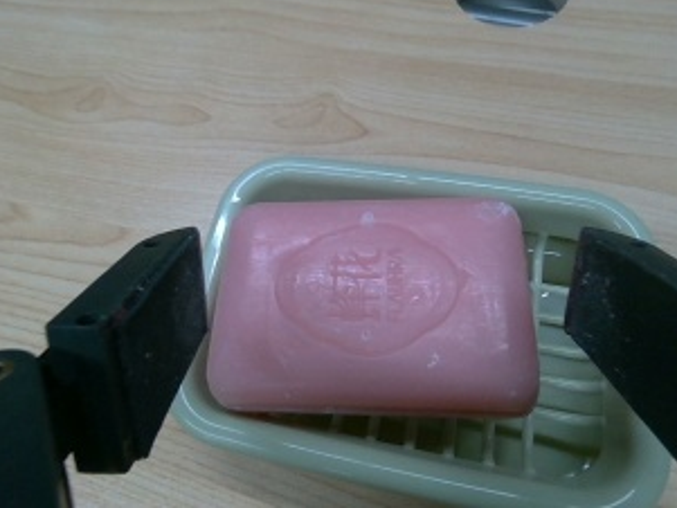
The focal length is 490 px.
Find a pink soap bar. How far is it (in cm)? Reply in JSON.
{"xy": [374, 322], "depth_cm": 11.3}
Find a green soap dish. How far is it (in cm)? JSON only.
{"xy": [570, 457], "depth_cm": 12.0}
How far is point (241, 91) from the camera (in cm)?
20.7
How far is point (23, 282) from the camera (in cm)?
18.0
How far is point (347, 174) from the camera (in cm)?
14.6
